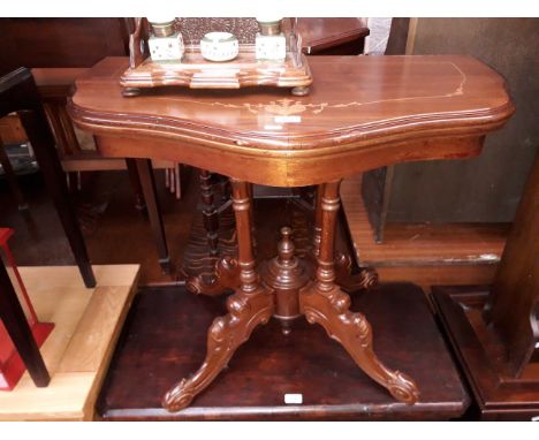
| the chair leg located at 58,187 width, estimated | 0.04 m. |
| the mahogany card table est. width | 0.75 m. |
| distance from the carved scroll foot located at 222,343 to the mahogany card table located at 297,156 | 0.52 m. |
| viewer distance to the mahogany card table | 1.23 m. |
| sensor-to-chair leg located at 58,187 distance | 1.62 m. |
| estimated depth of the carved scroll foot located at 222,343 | 1.55 m. |
